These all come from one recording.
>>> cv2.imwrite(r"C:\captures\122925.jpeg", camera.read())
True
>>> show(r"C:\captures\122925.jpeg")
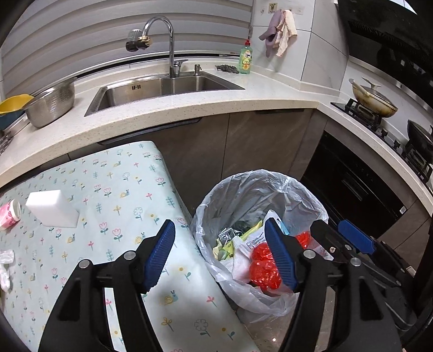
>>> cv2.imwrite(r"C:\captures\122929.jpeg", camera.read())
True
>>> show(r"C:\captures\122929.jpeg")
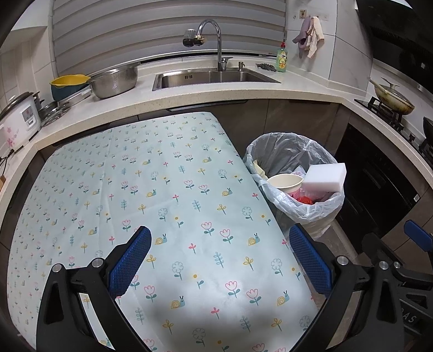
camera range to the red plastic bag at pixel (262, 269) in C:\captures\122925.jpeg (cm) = 23.7
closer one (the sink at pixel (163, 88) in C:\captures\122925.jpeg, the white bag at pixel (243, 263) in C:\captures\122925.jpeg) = white bag
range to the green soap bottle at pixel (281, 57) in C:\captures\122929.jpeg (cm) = 86.4
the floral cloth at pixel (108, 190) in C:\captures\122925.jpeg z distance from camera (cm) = 27.8
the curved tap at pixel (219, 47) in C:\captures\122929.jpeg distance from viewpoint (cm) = 76.9
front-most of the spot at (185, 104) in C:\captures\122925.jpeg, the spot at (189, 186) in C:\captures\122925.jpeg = spot at (185, 104) in C:\captures\122925.jpeg
